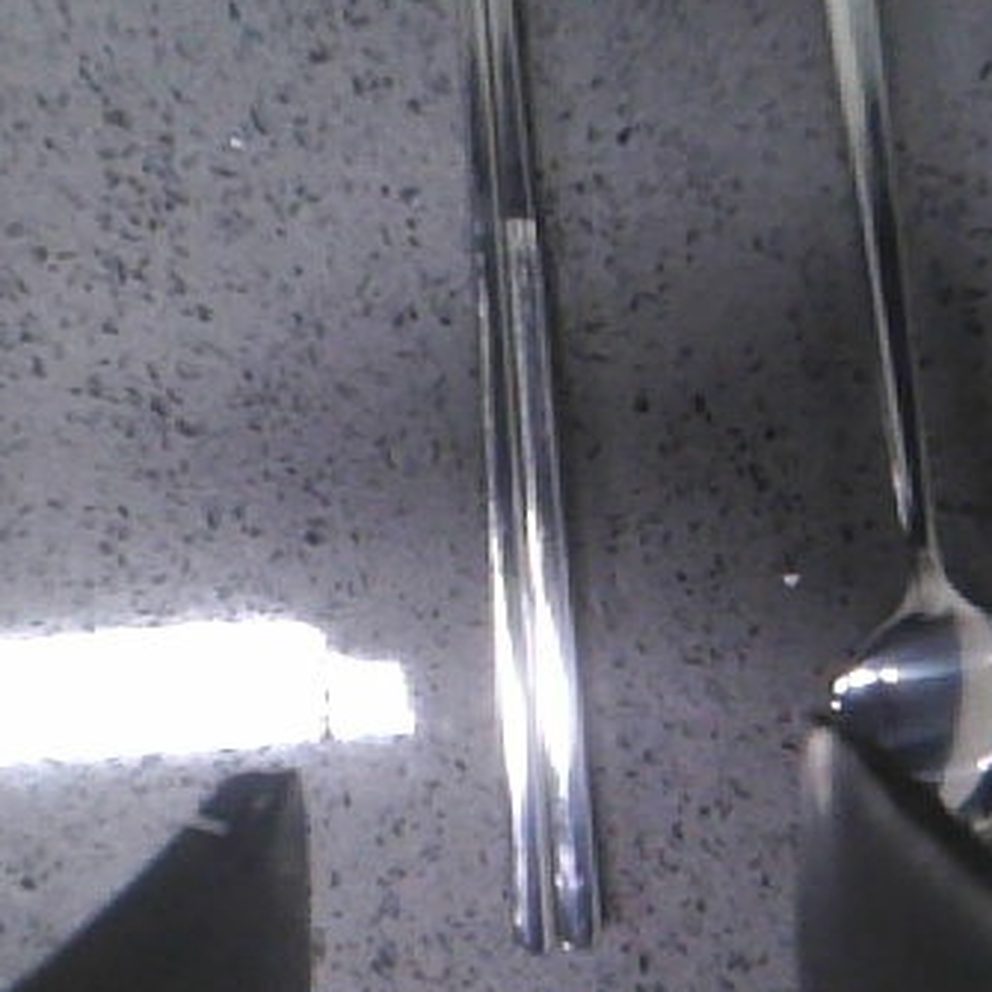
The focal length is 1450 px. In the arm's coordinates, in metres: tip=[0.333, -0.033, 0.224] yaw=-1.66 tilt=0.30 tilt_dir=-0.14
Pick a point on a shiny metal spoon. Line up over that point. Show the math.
Shiny metal spoon: pixel (943, 685)
Spot straight below the gripper: (555, 635)
Error right in the picture ≈ 0.062 m
Error up in the picture ≈ -0.011 m
Picture right, in the arm's axes = (cos(yaw), sin(yaw)) = (cos(-1.66), sin(-1.66)) = (-0.089, -0.996)
Picture up, in the arm's axes = (-sin(yaw), cos(yaw)) = (0.996, -0.089)
Move = error right × picture right + error up × picture up = 0.062 × (-0.089, -0.996) + (-0.011) × (0.996, -0.089) = (-0.016, -0.061) m
Goal = tip + move = (0.333, -0.033) + (-0.016, -0.061) = (0.317, -0.094) m
Length of the move = √((-0.016)² + (-0.061)²) = 0.063 m
Lined up before moving (within 0.02 m)? 0.063 ≥ 0.02, so no
